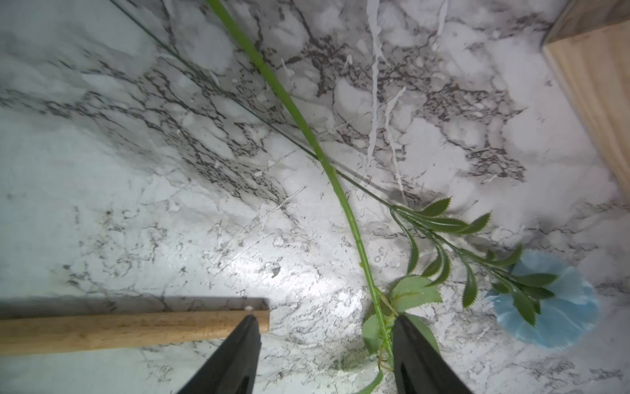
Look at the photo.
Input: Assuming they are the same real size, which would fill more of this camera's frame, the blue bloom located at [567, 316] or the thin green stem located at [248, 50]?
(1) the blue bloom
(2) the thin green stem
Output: 2
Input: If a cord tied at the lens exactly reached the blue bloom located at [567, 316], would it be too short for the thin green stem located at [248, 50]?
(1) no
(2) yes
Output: 1
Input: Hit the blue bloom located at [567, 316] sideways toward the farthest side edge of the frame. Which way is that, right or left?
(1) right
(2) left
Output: 2
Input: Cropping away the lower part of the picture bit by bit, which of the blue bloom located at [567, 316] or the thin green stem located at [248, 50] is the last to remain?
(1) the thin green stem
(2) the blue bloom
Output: 1
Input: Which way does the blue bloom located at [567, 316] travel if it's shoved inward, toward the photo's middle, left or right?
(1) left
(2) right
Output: 1
